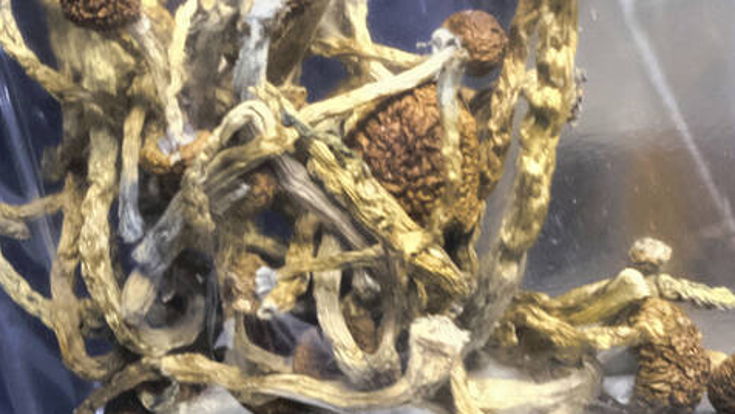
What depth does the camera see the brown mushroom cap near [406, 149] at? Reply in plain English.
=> I'd estimate 22.8 cm.
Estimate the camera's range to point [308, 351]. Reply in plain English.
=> 23.4 cm or so.
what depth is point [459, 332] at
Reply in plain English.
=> Roughly 22.6 cm.
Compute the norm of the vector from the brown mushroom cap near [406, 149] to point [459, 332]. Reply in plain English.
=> My estimate is 2.3 cm.
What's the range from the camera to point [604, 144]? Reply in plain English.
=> Approximately 24.3 cm.
